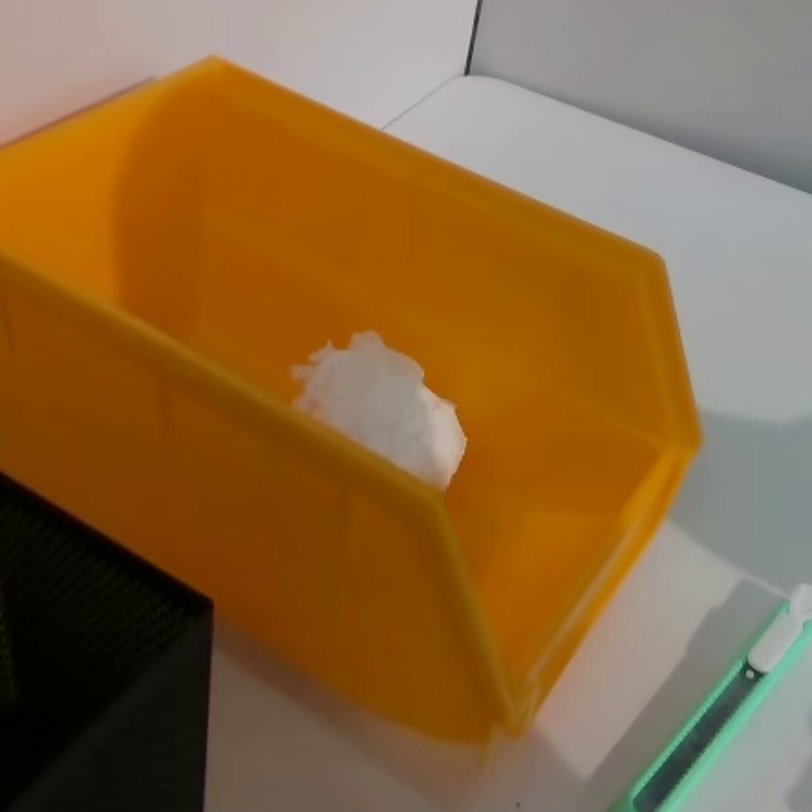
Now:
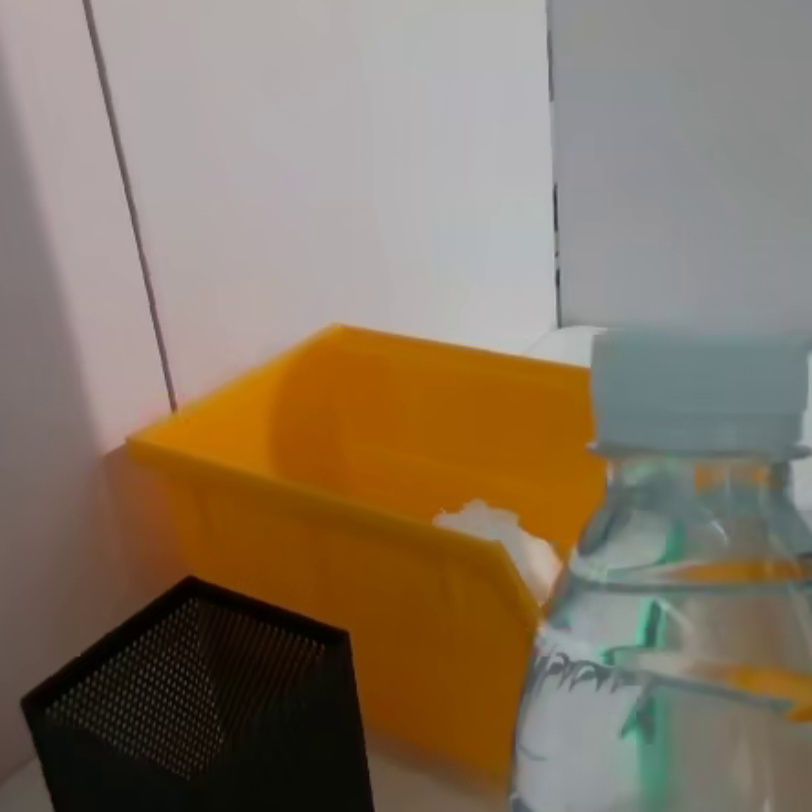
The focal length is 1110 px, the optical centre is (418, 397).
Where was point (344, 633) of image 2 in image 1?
[210, 600]
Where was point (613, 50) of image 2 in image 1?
out of view
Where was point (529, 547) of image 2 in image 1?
[432, 417]
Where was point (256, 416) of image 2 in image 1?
[94, 177]
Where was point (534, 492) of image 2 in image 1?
[445, 339]
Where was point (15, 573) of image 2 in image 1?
out of view
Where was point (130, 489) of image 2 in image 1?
out of view
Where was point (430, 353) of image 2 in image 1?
[345, 134]
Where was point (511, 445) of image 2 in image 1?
[429, 276]
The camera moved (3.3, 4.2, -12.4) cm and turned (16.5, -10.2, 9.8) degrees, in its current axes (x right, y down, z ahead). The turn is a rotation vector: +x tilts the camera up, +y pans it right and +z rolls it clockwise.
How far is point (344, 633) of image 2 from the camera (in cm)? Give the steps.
Match in image 1: (210, 600)
Lens distortion: small
With the camera's turn undone = (210, 600) rotated by (-16.5, 10.2, -9.8) degrees = (469, 972)
Parallax in y = 972 − 633 = 339 px
Pixels from centre = 972 − 397 = 575 px
Depth = (focal length × move down − pixels from centre × move ahead) ÷ parallax = (1110 × 4.2 − 575 × (-12.4)) ÷ 339 = (4662 − (-7130)) ÷ 339 = 11792 ÷ 339 = 34.8 cm
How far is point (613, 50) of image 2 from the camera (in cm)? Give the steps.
Match in image 1: out of view, so can't triangulate
Depth ≈ 73.7 cm
